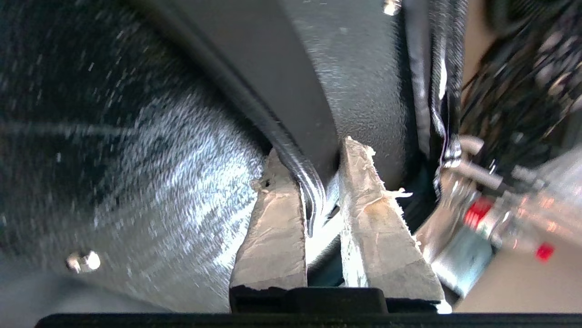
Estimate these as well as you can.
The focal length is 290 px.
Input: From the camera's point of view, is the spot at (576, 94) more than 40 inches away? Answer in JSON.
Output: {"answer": false}
